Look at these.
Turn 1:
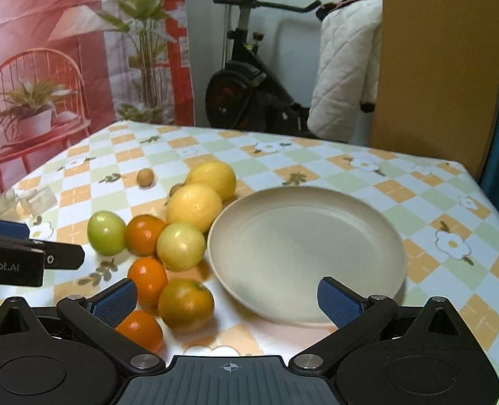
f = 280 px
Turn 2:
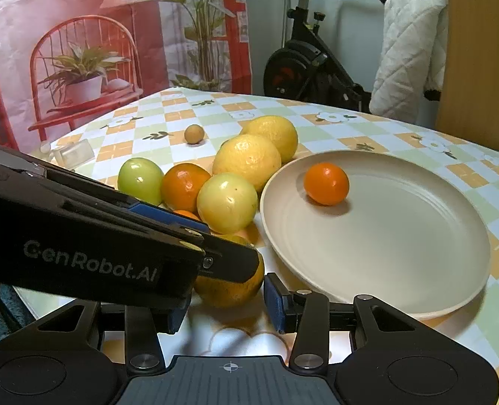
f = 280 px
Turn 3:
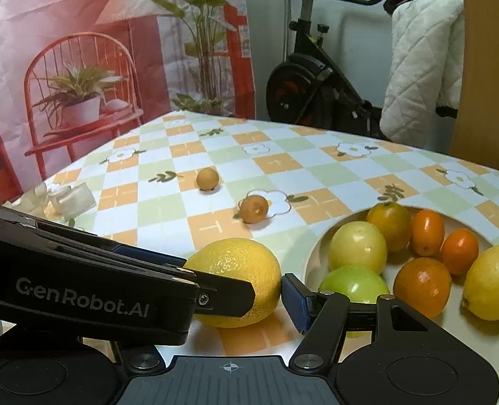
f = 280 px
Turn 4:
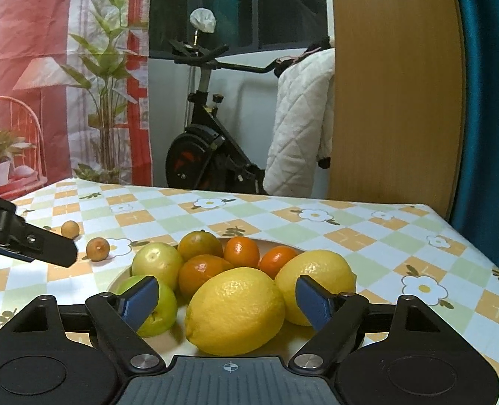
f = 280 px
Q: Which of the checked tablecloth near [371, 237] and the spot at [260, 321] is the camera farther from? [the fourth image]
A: the checked tablecloth near [371, 237]
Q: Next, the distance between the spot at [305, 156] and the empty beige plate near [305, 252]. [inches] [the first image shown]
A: 9.8 in
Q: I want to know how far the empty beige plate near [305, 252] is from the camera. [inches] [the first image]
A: 10.9 in
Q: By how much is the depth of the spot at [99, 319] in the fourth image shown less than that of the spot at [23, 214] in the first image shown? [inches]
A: 10.6 in
